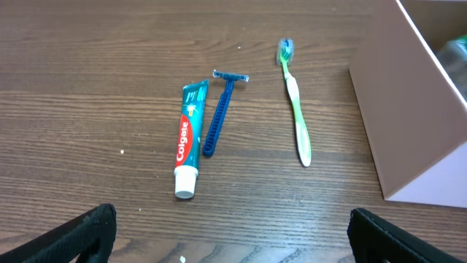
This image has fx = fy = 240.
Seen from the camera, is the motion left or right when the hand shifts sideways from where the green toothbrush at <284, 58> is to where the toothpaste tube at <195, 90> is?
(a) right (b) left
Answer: b
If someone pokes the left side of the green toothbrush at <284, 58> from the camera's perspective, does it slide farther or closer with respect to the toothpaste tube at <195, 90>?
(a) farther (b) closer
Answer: a
